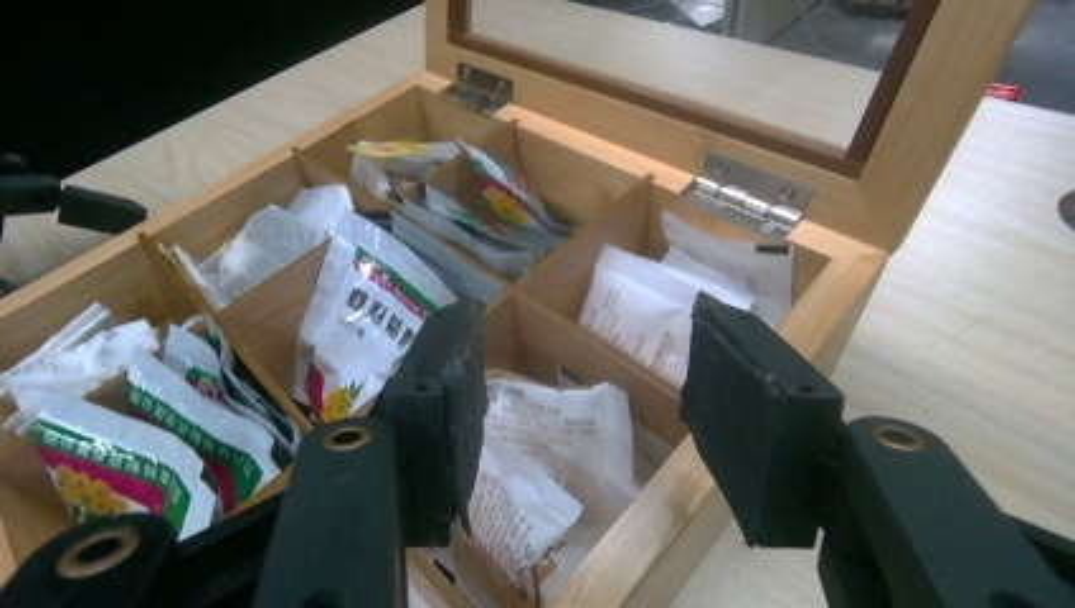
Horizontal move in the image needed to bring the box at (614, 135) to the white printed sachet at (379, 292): left.
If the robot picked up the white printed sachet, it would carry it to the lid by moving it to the right in the frame.
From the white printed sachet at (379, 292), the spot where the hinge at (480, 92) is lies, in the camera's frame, 1 in to the right, 4 in up and 3 in forward.
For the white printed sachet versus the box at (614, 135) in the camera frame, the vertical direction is down.
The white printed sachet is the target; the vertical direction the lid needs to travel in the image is down.
